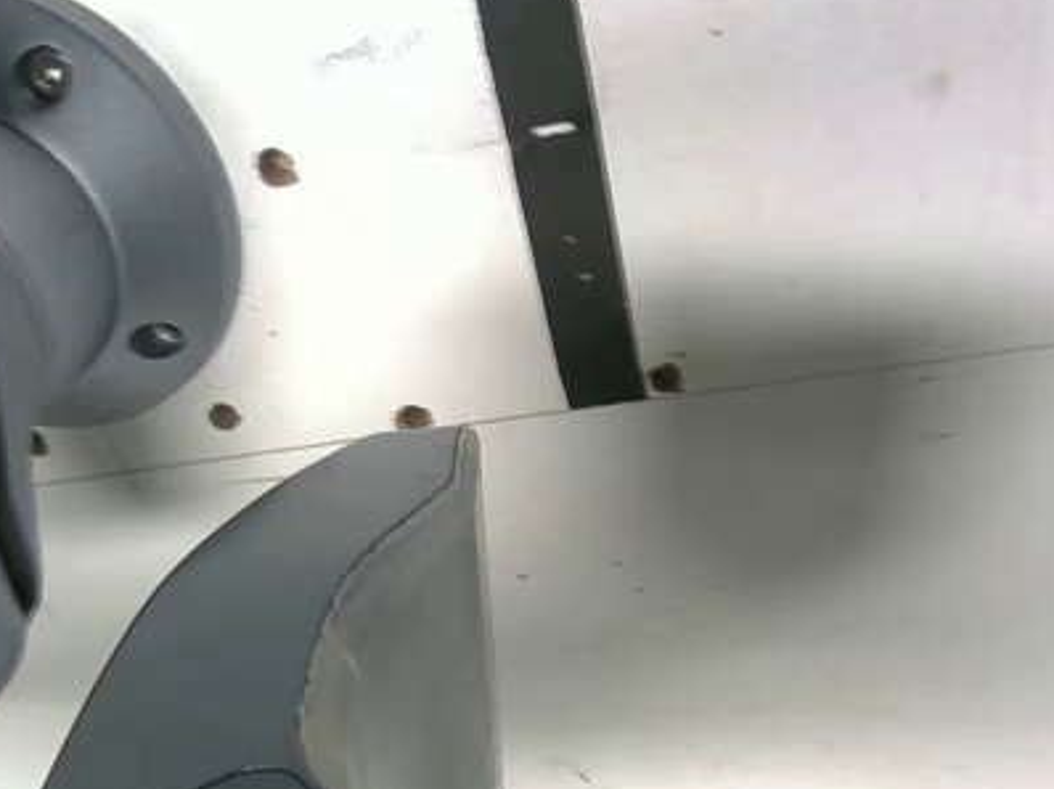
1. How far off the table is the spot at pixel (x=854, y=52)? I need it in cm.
0.0 cm
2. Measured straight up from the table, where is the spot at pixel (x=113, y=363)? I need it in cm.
2.1 cm
